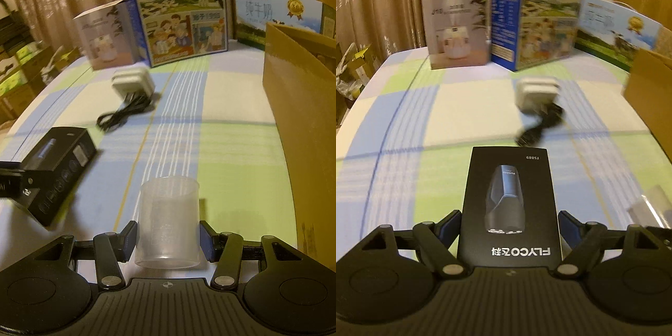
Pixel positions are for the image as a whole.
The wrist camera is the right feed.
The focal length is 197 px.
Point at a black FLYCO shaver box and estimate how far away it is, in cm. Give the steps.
Pixel: (509, 204)
Endpoints: (463, 205), (555, 209)
Apparent span = √((555 - 463)² + (209 - 205)²) = 92 px
True span ≈ 7.2 cm
Distance from the camera = focal length × true span / apparent span = 197 × 7.2 / 92 = 15.4 cm
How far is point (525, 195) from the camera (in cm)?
15.3
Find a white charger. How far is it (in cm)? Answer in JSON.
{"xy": [537, 93], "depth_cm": 27.1}
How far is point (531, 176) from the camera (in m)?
0.165
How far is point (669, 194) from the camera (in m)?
0.225
